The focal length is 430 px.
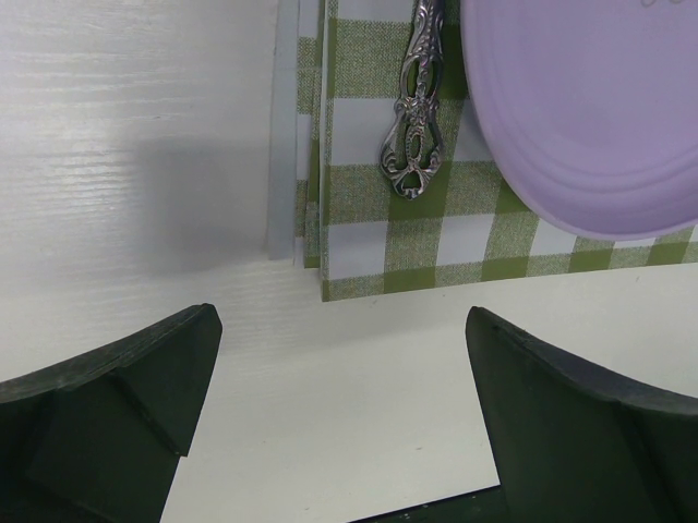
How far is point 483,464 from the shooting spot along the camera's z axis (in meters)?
0.31

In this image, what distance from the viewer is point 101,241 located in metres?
0.15

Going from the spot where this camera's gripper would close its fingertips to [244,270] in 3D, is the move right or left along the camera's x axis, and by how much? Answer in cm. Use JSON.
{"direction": "left", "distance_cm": 4.0}

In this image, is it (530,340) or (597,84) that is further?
(597,84)

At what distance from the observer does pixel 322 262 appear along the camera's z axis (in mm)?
177

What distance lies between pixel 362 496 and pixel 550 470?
23.5 cm

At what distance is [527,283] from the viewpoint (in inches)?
8.62

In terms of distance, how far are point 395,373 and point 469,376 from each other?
49 millimetres

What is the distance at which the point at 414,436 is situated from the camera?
0.27m

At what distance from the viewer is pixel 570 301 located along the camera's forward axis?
9.26 inches

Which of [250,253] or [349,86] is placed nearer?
[349,86]

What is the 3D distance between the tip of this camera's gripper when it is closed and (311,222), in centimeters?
4.0

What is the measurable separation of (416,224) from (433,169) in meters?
0.03

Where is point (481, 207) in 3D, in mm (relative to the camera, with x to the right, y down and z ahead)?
(56, -25, 185)

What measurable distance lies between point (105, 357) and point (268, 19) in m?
0.11

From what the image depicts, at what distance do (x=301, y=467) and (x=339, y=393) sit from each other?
0.208 ft

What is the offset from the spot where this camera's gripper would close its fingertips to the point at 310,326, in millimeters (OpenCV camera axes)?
(-15, 12, 48)

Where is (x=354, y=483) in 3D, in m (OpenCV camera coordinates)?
(0.001, 0.142, 0.276)

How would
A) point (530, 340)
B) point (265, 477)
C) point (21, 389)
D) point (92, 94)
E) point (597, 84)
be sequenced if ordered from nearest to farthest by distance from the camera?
1. point (21, 389)
2. point (530, 340)
3. point (92, 94)
4. point (597, 84)
5. point (265, 477)

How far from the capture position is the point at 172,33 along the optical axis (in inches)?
4.94

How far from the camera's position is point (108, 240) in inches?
6.00

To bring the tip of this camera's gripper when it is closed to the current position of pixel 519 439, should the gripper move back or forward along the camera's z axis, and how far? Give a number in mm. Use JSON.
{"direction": "back", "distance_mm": 48}

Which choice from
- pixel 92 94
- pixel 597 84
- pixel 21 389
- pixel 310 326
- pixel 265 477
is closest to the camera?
pixel 21 389

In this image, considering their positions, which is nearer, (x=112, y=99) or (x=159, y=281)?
(x=112, y=99)

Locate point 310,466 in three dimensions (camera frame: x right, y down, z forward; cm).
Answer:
(-2.6, 12.1, 25.4)

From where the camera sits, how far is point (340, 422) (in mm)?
239

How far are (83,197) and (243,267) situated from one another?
0.06 metres
